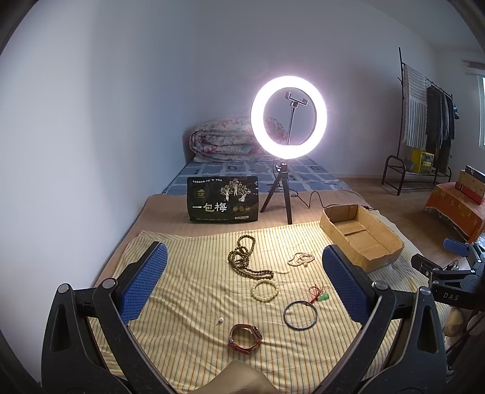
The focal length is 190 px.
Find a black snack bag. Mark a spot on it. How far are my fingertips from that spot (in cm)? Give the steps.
Where the fingertips would meet: pixel (242, 239), depth ≈ 13.1 cm
Black snack bag: pixel (223, 199), depth ≈ 60.6 cm
Ahead = object depth − fingertip depth = 60.6 − 13.1 = 47.5 cm
Right of the fingertips ≈ -6.2 cm
Down from the fingertips ≈ -0.6 cm
Distance = √(ahead² + right² + down²) = √(47.5² + (-6.2)² + (-0.6)²) = 47.9 cm
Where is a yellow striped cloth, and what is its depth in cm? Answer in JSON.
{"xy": [188, 303], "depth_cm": 32.7}
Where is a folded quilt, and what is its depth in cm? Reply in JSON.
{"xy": [224, 139], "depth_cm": 131.5}
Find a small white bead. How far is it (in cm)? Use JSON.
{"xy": [220, 320], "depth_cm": 29.5}
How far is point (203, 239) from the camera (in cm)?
52.7
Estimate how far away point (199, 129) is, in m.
1.266
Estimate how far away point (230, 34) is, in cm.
133.3
